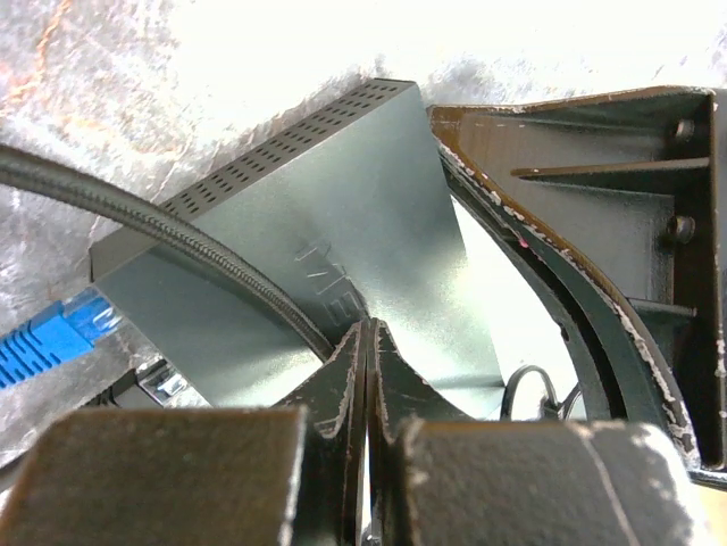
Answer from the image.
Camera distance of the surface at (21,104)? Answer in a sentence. I'd say 102 millimetres.
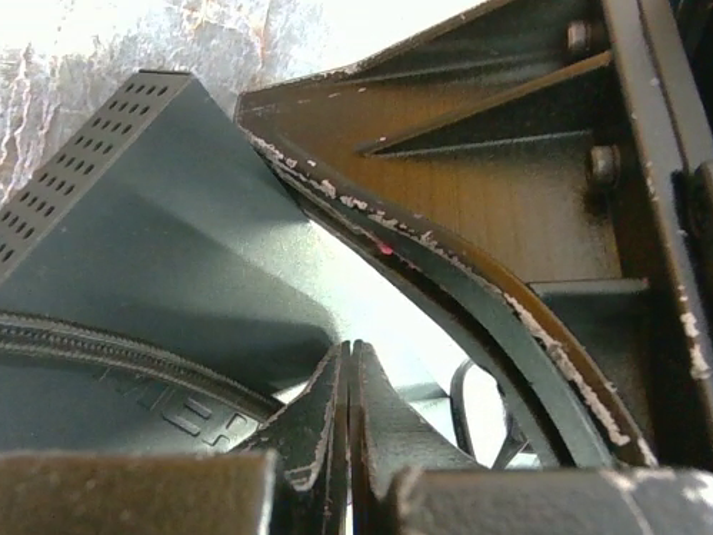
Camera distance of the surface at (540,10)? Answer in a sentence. I'd say 106 millimetres.
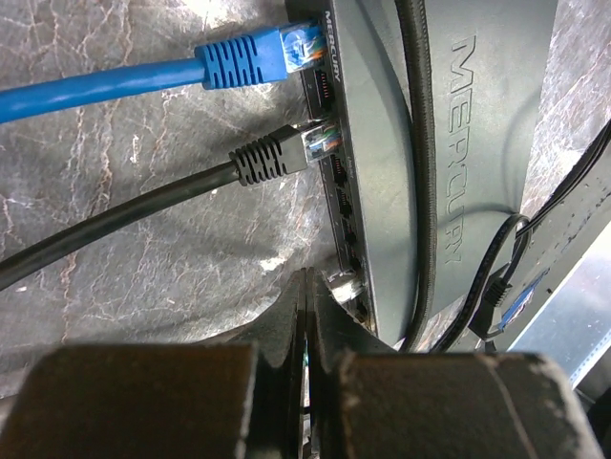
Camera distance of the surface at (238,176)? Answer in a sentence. I'd say 118 millimetres.
